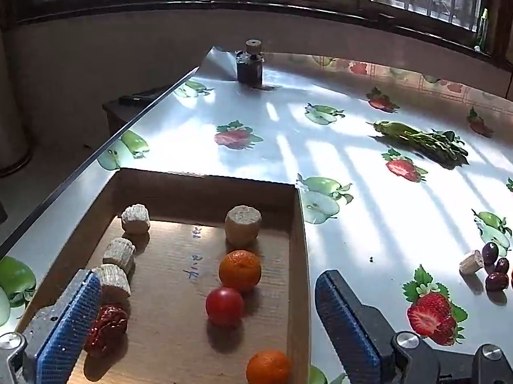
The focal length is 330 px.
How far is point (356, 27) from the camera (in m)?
1.10
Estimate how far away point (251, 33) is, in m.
1.25
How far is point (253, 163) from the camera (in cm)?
43.6
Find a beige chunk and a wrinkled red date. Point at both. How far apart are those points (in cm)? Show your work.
Beige chunk: pixel (243, 221), depth ≈ 30.0 cm
Wrinkled red date: pixel (108, 328), depth ≈ 21.7 cm
Offset across the image ≈ 12.9 cm
Depth offset = 30.0 − 21.7 = 8.3 cm
Total distance = √(offset across the image² + depth offset²) = √(12.9² + 8.3²) = 15.3 cm
